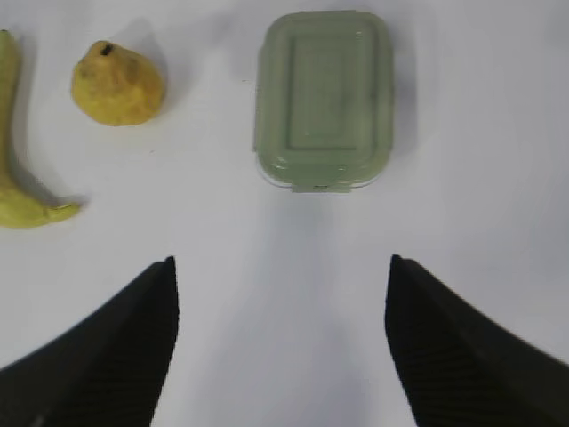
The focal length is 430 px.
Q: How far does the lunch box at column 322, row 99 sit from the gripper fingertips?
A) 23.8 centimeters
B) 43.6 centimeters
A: A)
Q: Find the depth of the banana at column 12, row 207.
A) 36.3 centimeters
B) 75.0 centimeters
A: A)
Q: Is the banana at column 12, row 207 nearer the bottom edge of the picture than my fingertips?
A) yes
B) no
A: B)
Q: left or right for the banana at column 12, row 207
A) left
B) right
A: A)
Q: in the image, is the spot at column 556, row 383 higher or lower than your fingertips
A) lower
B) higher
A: A)
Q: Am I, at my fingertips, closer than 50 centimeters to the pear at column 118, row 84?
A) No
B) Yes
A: B)
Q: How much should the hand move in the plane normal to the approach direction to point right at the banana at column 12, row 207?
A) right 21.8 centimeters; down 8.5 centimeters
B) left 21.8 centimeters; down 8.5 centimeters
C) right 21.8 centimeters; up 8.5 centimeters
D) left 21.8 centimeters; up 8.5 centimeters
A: B)
